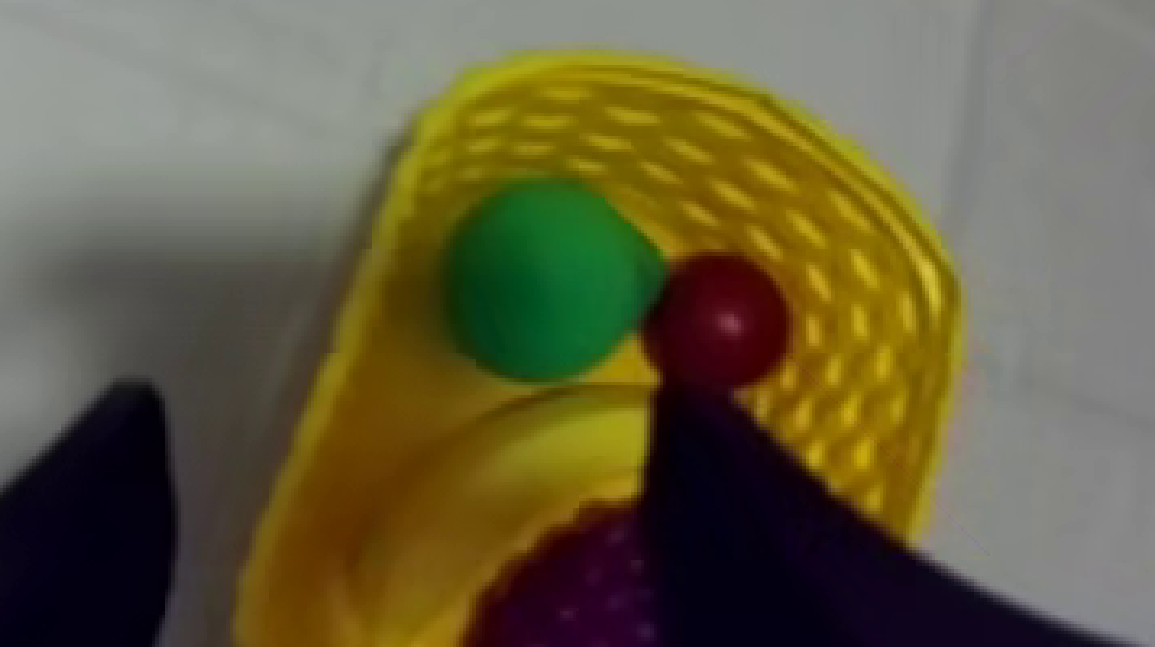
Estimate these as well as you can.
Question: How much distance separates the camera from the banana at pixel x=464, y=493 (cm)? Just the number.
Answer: 39

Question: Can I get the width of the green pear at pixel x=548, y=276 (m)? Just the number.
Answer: 0.06

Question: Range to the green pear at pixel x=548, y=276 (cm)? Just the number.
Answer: 37

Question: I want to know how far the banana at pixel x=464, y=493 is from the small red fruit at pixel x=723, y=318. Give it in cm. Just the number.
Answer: 10

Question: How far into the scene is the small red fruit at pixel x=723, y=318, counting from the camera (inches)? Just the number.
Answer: 16

